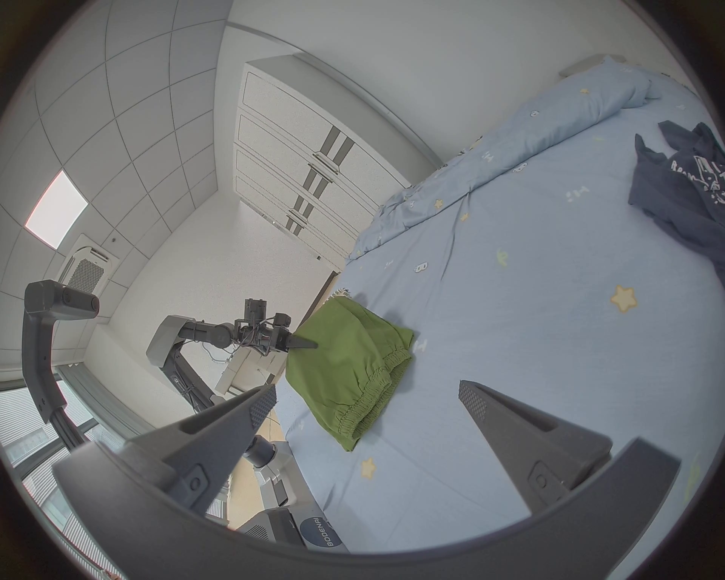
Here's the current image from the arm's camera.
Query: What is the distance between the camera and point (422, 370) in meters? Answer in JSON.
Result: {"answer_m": 0.32}
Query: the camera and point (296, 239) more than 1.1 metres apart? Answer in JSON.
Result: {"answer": true}
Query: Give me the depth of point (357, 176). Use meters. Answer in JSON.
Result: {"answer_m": 1.29}
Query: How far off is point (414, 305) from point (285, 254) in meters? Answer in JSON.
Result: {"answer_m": 3.50}
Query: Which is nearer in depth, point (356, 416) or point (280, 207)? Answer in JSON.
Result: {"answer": "point (356, 416)"}
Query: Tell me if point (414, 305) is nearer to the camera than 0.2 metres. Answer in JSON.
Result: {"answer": false}
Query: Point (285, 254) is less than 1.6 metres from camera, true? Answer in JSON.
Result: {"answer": false}
